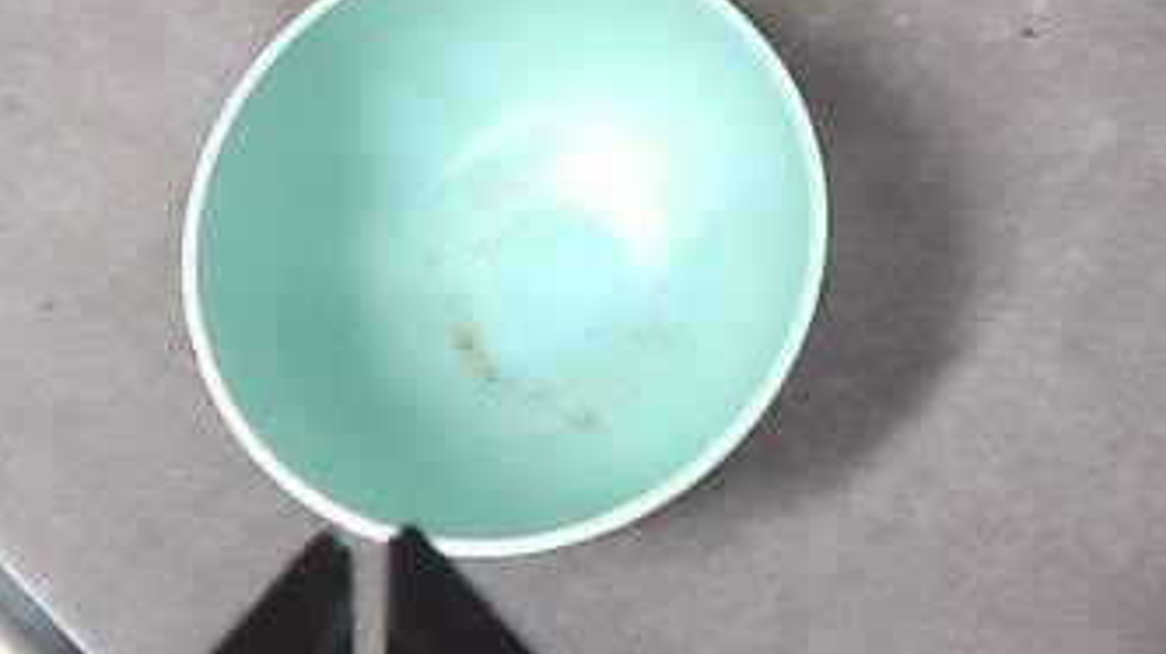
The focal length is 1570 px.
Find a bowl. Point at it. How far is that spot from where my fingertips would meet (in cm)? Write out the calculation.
Where the fingertips would meet: pixel (372, 583), depth ≈ 12.3 cm
Bowl: pixel (509, 211), depth ≈ 34.4 cm
Forward = object depth − fingertip depth = 34.4 − 12.3 = 22.1 cm
Right of the fingertips ≈ 3.2 cm
Down from the fingertips ≈ -2.8 cm
Distance = √(forward² + right² + down²) = √(22.1² + 3.2² + (-2.8)²) = 22.5 cm
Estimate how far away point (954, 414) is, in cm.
30.7
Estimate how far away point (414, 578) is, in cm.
11.1
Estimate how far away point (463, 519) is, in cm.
28.9
